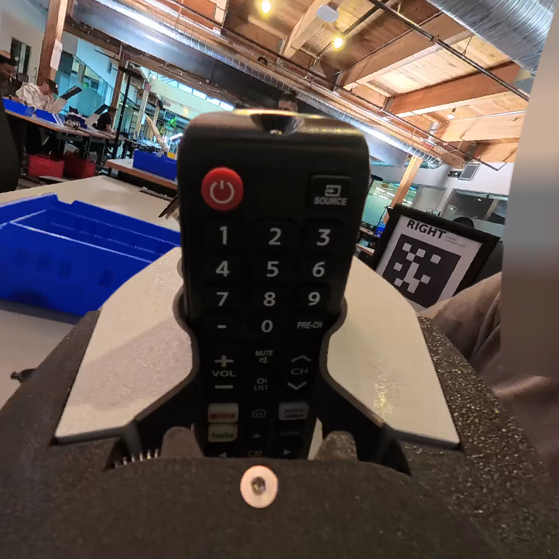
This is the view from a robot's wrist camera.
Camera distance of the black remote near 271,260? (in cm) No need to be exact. approximately 8 cm
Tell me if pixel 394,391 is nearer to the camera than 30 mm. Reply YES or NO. NO
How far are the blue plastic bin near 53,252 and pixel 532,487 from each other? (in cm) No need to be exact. approximately 43 cm
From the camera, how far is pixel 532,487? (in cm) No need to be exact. approximately 6 cm
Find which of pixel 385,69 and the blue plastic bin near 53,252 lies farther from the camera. pixel 385,69
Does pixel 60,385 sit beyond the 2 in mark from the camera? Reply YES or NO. YES
